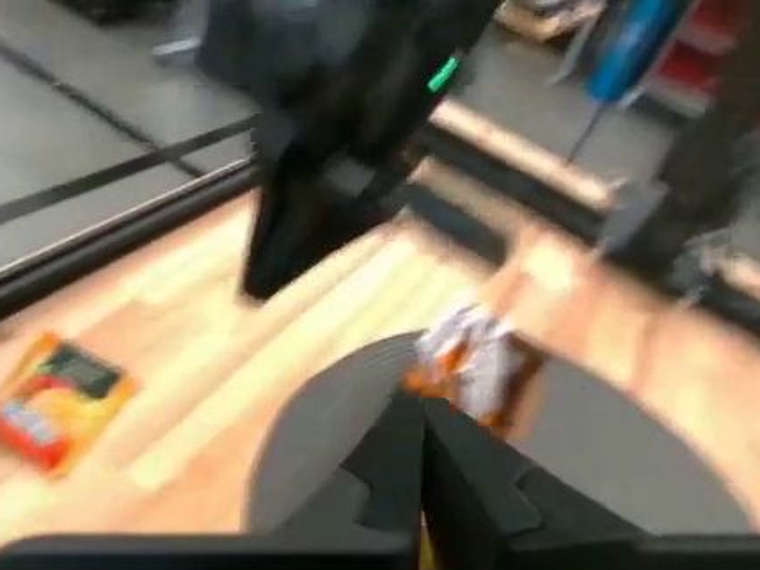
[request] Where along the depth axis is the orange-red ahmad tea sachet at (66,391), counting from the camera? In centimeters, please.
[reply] The orange-red ahmad tea sachet at (66,391) sits about 33.4 cm away.
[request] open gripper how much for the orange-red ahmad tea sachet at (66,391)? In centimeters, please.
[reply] roughly 6.2 cm
